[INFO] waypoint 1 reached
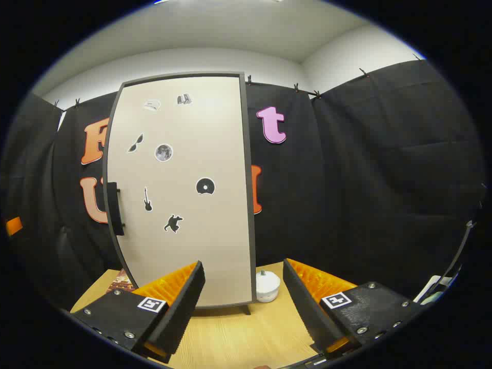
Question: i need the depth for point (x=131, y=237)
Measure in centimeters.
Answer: 33.0 centimeters.

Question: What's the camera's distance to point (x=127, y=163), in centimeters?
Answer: 32.9 centimeters.

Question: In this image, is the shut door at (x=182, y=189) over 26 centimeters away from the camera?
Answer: Yes.

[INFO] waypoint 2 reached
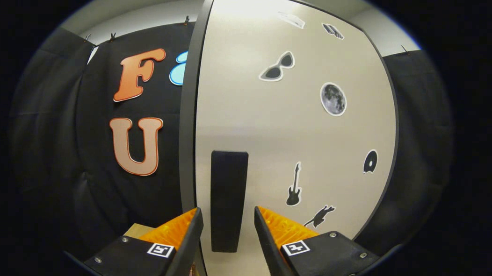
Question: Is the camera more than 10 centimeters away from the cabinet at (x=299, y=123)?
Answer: Yes.

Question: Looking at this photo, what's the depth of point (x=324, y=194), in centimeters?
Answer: 17.1 centimeters.

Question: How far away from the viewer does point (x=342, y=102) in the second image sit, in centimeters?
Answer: 17.1 centimeters.

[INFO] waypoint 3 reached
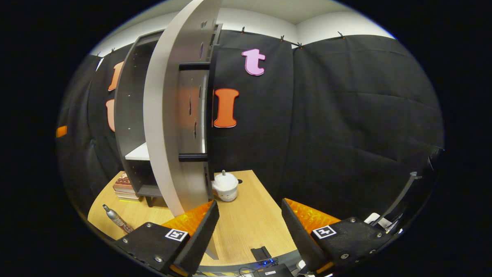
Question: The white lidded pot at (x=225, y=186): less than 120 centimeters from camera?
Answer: Yes.

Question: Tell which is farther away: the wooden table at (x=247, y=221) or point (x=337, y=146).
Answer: Point (x=337, y=146).

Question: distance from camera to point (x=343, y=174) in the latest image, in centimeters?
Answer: 68.6 centimeters.

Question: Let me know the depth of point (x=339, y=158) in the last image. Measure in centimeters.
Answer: 73.6 centimeters.

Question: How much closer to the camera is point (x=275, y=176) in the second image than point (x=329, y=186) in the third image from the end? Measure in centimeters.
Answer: 100.8 centimeters.

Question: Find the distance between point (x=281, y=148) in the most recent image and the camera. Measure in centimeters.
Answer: 120.4 centimeters.

